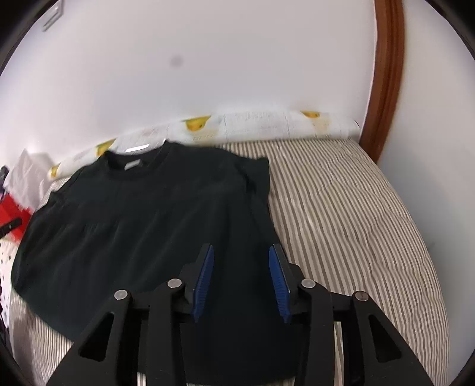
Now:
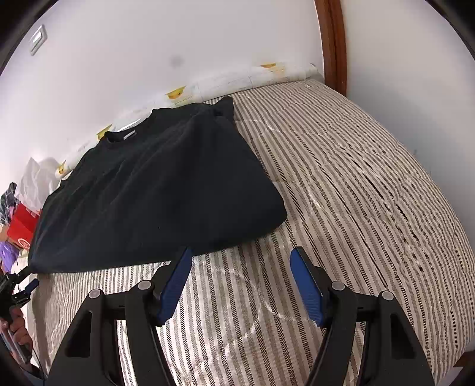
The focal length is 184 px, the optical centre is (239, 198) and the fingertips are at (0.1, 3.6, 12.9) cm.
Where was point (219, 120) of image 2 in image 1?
[250, 202]
